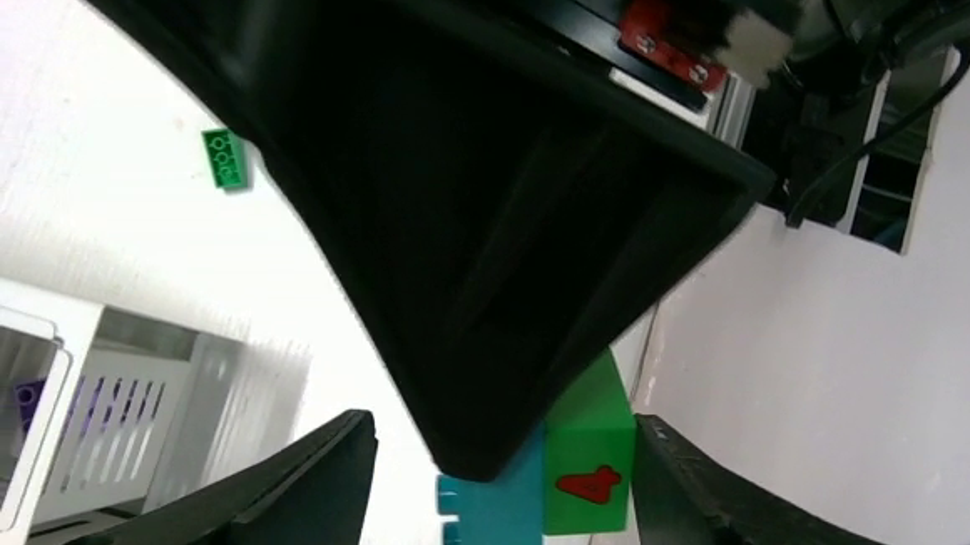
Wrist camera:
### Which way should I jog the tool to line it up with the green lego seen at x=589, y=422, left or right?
right

